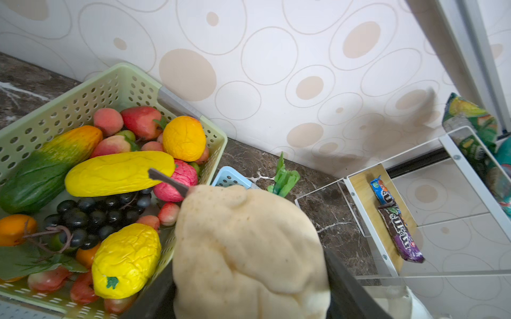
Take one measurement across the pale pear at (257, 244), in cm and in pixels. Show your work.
Actual span ≈ 6.3 cm
Edge pixels: (175, 244), (321, 244)
Span in the image = 321 - 175 = 146 px
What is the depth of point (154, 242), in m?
0.225
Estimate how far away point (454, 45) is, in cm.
30.8
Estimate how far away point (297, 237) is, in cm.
7.7
